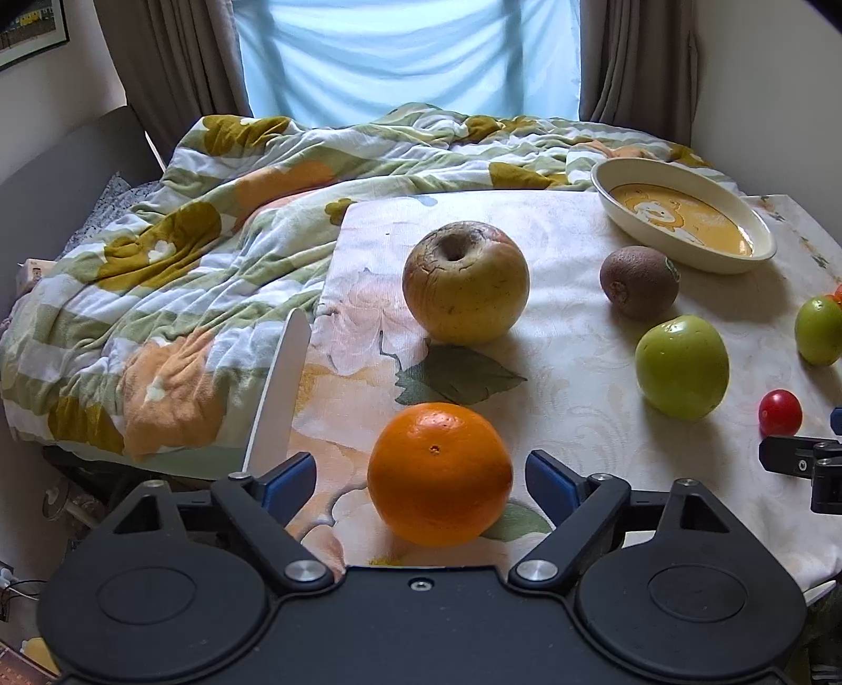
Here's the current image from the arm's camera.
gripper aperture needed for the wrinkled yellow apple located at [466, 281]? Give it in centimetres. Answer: 6.8 centimetres
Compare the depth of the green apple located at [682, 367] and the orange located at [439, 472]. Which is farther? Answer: The green apple
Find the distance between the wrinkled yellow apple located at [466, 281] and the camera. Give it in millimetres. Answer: 188 millimetres
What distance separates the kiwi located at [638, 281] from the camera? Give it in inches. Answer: 8.3 inches
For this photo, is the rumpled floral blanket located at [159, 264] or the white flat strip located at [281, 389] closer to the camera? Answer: The white flat strip
